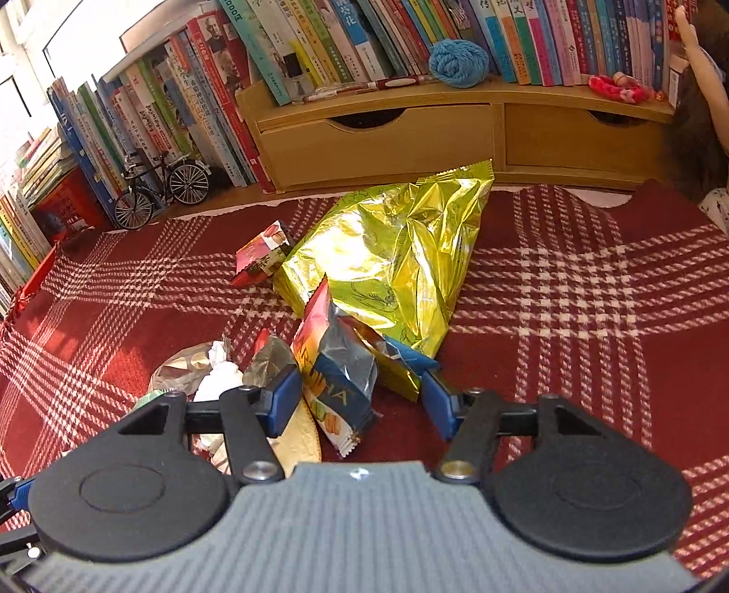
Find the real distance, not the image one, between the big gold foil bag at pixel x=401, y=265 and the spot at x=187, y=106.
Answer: 38.0 cm
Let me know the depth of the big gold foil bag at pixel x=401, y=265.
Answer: 19.5 cm
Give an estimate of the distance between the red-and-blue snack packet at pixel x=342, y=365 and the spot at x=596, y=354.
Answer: 14.5 cm
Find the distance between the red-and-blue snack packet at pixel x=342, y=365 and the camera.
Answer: 13.1 cm
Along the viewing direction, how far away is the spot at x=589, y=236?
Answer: 20.3 cm
